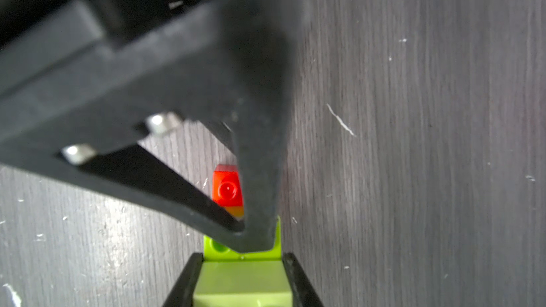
Query: Distance of the green brick near (243,298) from the gripper fingertips?
Result: about 0.024 m
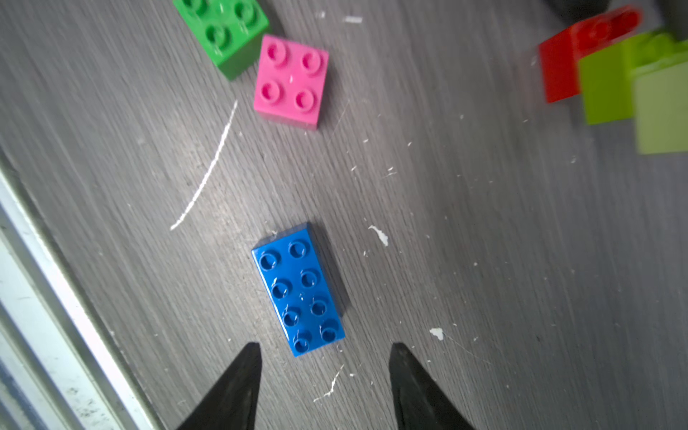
Query: Distance of the green brick near (228,24) from the gripper fingertips?
Result: about 0.141 m
